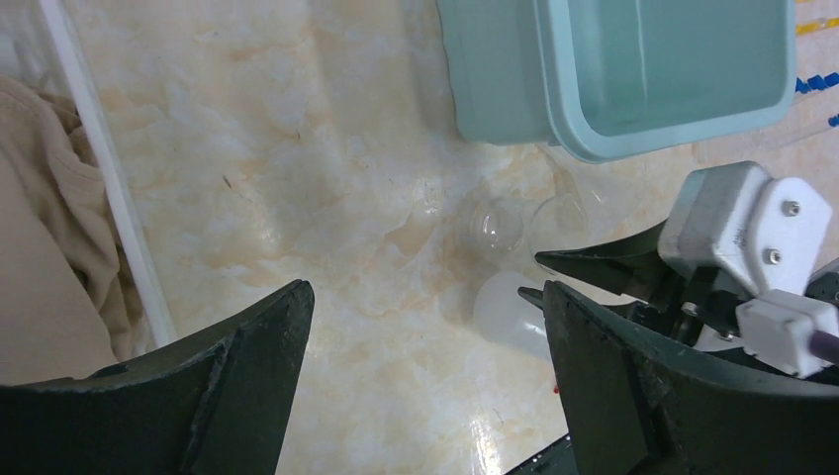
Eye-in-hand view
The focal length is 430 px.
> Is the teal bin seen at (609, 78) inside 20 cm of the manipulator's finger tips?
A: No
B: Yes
A: No
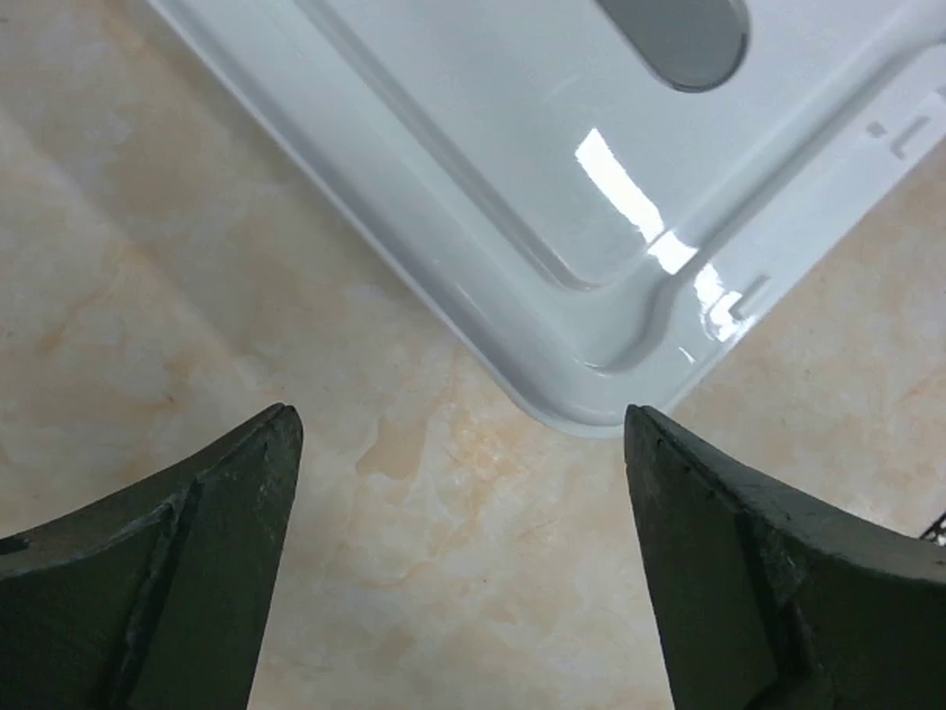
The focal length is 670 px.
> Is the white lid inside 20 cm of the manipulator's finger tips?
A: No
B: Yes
B: Yes
